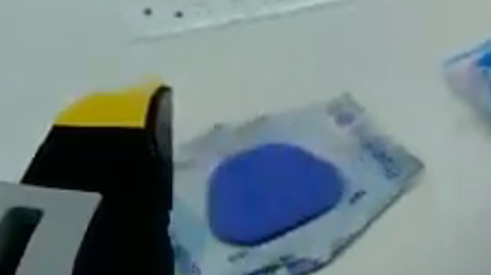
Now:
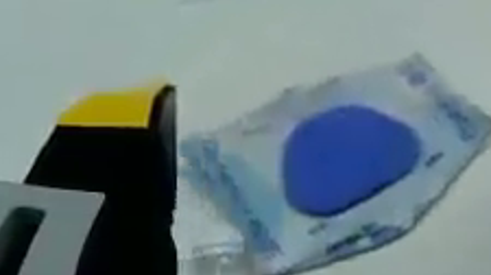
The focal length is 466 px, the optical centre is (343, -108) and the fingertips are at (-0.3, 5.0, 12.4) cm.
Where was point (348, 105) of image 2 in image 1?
[275, 143]
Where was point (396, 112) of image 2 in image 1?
[322, 151]
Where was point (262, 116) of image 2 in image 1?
[191, 150]
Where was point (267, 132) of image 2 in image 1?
[193, 166]
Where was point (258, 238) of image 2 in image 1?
[179, 262]
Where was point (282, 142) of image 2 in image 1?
[207, 177]
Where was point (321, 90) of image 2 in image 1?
[249, 128]
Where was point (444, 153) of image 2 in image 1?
[366, 191]
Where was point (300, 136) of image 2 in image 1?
[224, 171]
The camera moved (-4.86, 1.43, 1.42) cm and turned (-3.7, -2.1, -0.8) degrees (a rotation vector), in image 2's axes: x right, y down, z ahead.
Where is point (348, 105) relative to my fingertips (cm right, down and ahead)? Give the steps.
Same point in image 1: (275, 143)
Lens distortion: too large to triangulate
Depth by eye ≈ 32.8 cm
Right of the camera ≈ 0.4 cm
Down from the camera ≈ 16.2 cm
From the fingertips = (right, down, depth) − fingertips = (0.4, 16.2, 32.8) − (-0.3, 5.0, 12.4) = (0.7, 11.2, 20.4) cm
Between the fingers? no
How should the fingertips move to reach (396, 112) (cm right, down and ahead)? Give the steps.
Same point in image 1: (322, 151)
Lens distortion: too large to triangulate
Depth by eye ≈ 33.4 cm
Right of the camera ≈ 4.1 cm
Down from the camera ≈ 17.2 cm
From the fingertips = (right, down, depth) − fingertips = (4.1, 17.2, 33.4) − (-0.3, 5.0, 12.4) = (4.4, 12.2, 21.0) cm
Between the fingers? no
